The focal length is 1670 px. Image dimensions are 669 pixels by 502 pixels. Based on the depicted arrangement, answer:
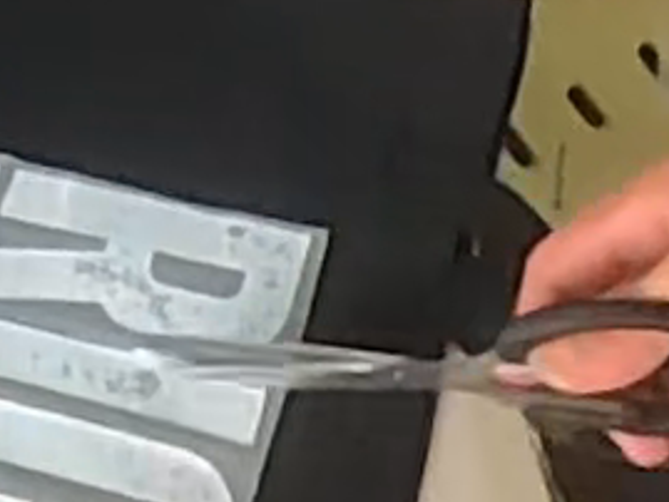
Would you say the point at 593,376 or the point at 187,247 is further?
the point at 187,247

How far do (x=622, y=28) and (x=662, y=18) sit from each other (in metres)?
0.024

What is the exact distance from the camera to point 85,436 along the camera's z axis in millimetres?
526

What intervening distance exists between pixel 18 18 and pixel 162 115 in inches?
2.49

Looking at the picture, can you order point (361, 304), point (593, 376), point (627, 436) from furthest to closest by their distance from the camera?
point (361, 304) → point (627, 436) → point (593, 376)

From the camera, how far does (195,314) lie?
54.2cm

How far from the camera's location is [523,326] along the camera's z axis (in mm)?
447

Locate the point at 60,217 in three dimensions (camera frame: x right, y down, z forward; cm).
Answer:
(-9.2, -1.1, 55.9)

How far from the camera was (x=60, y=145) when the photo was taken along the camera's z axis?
56.6 centimetres

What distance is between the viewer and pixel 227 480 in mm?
520

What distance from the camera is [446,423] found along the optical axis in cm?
51.9

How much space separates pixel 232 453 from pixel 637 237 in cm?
14.4

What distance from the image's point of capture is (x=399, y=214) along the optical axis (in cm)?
55.7

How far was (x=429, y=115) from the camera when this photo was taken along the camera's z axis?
0.565 m

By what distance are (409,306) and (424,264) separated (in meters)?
0.015

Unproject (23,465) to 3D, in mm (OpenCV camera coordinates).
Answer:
(-97, 68, 521)

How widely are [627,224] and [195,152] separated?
15.9 cm

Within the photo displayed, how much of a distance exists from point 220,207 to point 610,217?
14.4 centimetres

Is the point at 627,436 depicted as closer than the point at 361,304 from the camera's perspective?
Yes

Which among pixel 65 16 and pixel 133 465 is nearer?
pixel 133 465

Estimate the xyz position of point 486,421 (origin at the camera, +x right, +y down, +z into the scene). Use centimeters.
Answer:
(4.6, 5.2, 51.9)

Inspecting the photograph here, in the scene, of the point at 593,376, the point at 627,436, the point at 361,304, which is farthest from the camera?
the point at 361,304

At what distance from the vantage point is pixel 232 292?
0.544 metres
